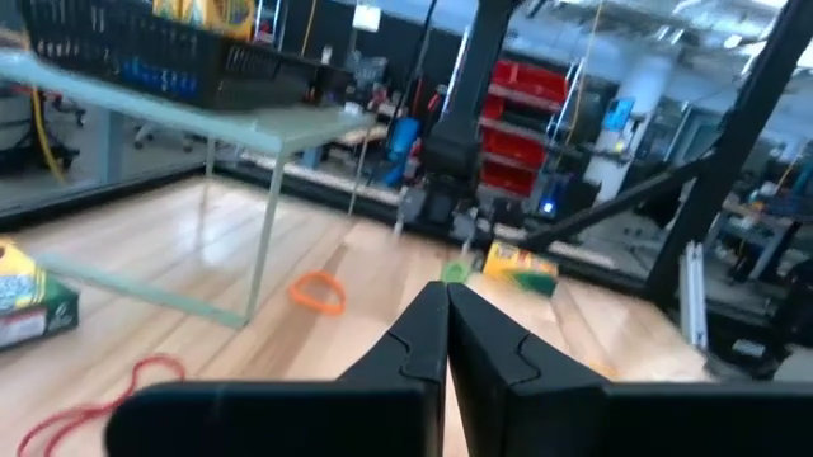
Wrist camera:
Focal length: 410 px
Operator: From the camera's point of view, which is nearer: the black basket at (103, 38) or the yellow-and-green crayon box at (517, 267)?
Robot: the black basket
